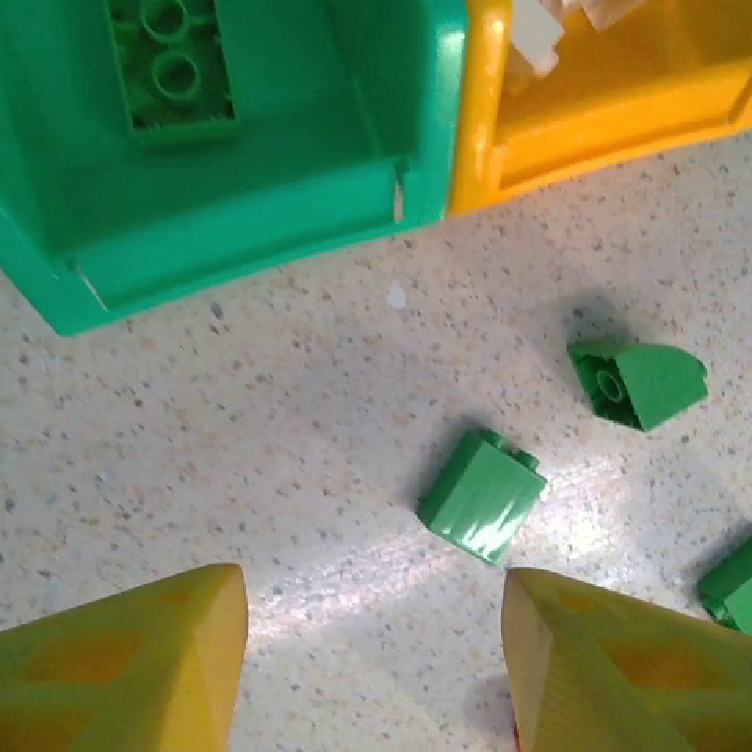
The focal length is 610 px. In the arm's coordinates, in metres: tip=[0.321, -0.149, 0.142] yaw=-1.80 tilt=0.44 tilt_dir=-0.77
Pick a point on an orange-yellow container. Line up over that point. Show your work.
Orange-yellow container: at (694, 97)
Going straight down, the gripper lands at: (289, 437)
Error right in the image ≈ 0.124 m
Error up in the image ≈ 0.112 m
Image right, in the arm's axes = (cos(yaw), sin(yaw)) = (cos(-1.80), sin(-1.80)) = (-0.227, -0.974)
Image up, in the arm's axes = (-sin(yaw), cos(yaw)) = (0.974, -0.227)
Move = error right × image right + error up × image up = 0.124 × (-0.227, -0.974) + 0.112 × (0.974, -0.227) = (0.081, -0.146) m
Target = tip + move = (0.321, -0.149) + (0.081, -0.146) = (0.402, -0.295) m
Distance to move = √(0.081² + (-0.146)²) = 0.167 m
Already lined up (within 0.02 m)? 0.167 ≥ 0.02, so no
